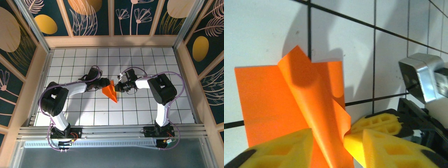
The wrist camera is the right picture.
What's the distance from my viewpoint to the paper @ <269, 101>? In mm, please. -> 110 mm from the camera.
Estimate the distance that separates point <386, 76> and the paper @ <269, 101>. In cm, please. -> The distance is about 17.0 cm.
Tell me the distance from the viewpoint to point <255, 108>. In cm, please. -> Its depth is about 10.4 cm.
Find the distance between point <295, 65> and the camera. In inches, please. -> About 4.4 in.
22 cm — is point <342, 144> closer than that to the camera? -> Yes
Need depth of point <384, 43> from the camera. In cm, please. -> Around 20.5 cm.
